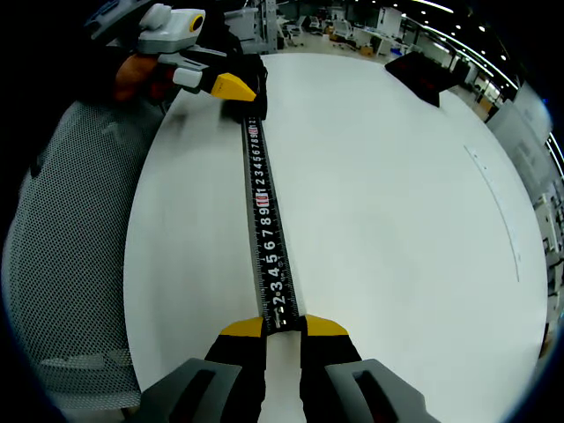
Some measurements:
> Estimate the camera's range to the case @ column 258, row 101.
0.191 metres
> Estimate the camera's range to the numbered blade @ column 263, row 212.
0.142 metres
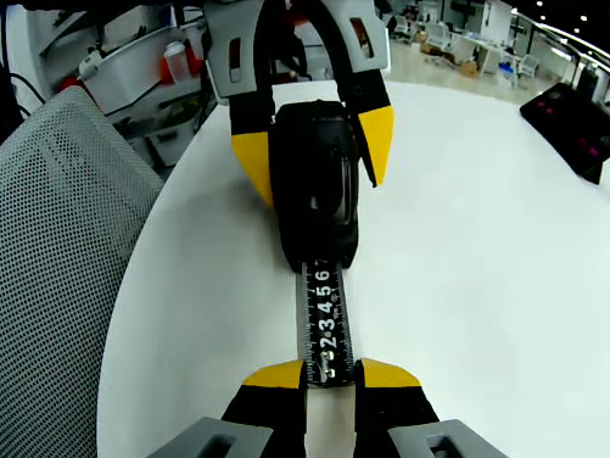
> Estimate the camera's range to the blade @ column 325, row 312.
0.131 metres
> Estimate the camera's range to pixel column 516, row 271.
0.143 metres
